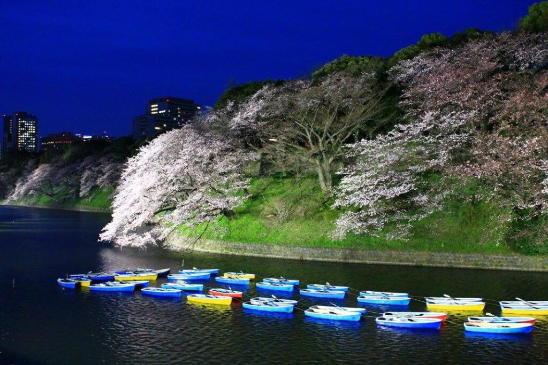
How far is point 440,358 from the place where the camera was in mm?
15508

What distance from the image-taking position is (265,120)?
42.6 m

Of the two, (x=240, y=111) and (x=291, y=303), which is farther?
(x=240, y=111)

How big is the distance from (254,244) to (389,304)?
14.1 meters

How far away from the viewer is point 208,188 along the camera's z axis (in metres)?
38.3

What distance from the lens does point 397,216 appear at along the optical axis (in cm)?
3189

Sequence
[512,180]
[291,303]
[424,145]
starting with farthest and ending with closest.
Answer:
[424,145] > [512,180] > [291,303]

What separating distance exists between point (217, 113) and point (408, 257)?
23.4 metres

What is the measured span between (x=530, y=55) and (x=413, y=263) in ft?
56.8

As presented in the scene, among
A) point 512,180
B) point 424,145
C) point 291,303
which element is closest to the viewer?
point 291,303

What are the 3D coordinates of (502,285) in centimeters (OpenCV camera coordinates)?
(1183, 531, 2436)

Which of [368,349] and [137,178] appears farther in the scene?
[137,178]

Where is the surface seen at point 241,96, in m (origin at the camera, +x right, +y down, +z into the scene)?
(-3.46, -9.20, 50.31)

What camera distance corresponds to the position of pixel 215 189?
3750 cm

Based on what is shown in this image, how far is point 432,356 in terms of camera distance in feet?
51.6

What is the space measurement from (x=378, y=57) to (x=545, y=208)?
1046 inches

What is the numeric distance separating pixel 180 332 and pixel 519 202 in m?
20.2

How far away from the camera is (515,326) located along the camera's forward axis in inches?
691

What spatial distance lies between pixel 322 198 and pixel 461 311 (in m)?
18.7

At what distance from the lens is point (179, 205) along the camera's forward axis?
119ft

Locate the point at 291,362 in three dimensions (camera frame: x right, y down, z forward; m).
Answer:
(0.58, 5.83, 15.27)

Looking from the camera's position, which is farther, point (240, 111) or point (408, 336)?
point (240, 111)

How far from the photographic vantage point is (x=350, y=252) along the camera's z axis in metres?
30.8
